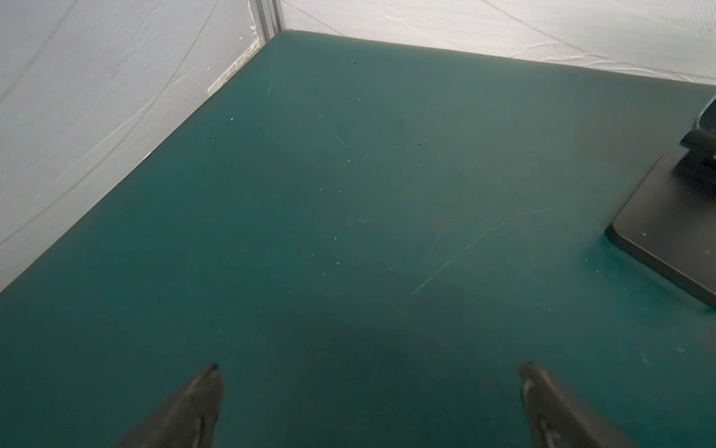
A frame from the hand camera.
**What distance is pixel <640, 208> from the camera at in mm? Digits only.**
207

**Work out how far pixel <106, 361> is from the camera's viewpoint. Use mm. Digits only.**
175

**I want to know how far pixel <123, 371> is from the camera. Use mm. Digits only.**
171

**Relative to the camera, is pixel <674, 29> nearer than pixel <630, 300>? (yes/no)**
no

